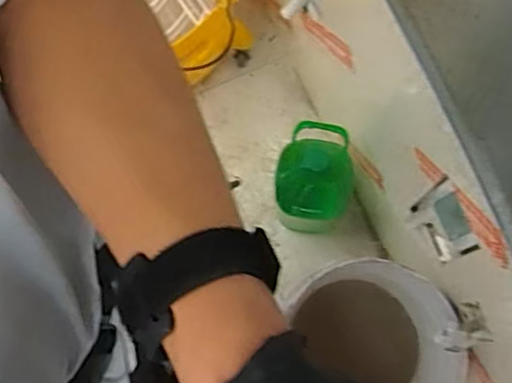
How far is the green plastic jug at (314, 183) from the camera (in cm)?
111.8
